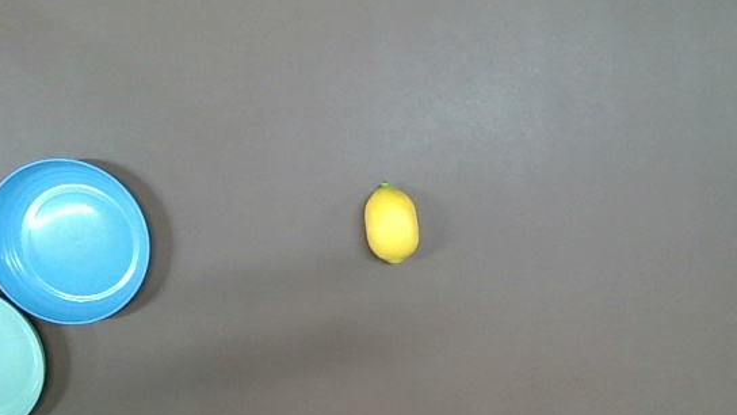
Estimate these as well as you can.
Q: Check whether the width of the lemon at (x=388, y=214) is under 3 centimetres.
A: No.
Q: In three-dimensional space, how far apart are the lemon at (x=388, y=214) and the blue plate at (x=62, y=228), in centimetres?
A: Around 40.2 centimetres, point to point.
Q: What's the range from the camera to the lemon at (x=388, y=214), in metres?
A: Maybe 0.585 metres.
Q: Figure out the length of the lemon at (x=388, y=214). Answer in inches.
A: It's 3.4 inches long.
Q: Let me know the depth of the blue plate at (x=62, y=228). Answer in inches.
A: Roughly 25.1 inches from the viewpoint.
